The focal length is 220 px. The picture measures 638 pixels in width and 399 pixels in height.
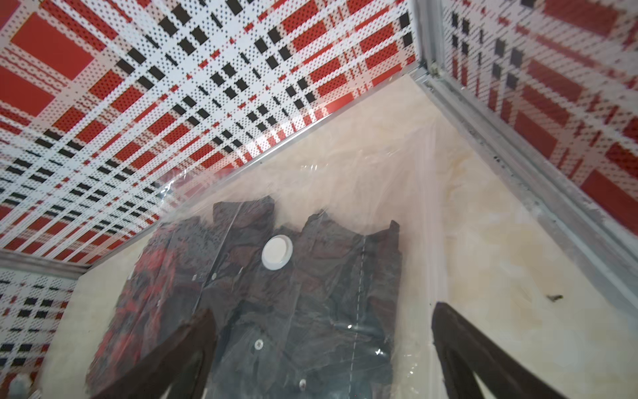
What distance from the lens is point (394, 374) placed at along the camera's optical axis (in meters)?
0.246

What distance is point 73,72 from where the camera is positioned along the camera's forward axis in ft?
1.265

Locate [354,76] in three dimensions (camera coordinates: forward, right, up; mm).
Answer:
(484, 72, 242)

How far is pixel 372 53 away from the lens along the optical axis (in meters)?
0.454

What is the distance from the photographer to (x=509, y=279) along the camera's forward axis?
239 mm

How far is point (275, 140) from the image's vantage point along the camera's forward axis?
57.4 centimetres

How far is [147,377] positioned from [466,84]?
512 millimetres

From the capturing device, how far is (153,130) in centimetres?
49.6

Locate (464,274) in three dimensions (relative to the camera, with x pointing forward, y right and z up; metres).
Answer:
(0.259, 0.166, -0.085)

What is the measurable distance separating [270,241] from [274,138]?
27.2 centimetres

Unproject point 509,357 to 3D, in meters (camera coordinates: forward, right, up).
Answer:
(0.067, 0.057, -0.045)

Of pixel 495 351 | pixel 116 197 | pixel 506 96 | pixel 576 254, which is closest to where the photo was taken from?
pixel 495 351

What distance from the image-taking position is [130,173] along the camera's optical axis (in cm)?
56.4

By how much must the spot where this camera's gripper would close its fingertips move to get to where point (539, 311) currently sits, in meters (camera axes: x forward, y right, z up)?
(0.123, 0.213, -0.054)

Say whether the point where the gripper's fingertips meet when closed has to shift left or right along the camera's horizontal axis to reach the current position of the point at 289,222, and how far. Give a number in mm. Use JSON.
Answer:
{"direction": "left", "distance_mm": 59}

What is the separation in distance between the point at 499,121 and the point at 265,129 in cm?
46.9

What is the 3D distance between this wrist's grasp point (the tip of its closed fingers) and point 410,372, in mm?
215

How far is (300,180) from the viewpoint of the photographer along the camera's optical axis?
17.84 inches

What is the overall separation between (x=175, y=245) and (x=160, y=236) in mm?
74

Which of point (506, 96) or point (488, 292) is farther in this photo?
point (506, 96)

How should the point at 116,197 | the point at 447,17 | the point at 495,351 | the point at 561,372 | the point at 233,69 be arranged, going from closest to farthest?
the point at 495,351 → the point at 561,372 → the point at 447,17 → the point at 233,69 → the point at 116,197

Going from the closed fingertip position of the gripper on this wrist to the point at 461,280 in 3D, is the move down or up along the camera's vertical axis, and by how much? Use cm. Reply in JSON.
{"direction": "down", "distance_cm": 4.0}

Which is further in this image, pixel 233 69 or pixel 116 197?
pixel 116 197

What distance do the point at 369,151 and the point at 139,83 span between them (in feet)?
1.470

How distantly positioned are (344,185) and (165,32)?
0.384m

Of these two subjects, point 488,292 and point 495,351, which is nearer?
point 495,351

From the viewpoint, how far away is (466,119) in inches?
14.71
